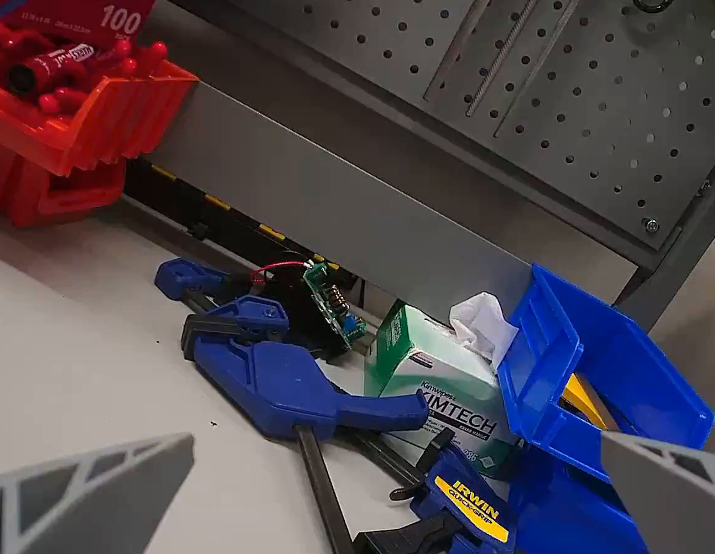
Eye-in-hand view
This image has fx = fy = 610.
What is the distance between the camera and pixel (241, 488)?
33.5 cm

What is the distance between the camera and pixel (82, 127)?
35.7 cm

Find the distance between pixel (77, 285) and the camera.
43.5 cm

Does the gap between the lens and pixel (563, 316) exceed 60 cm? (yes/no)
No

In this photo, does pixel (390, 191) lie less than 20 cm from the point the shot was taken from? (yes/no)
No

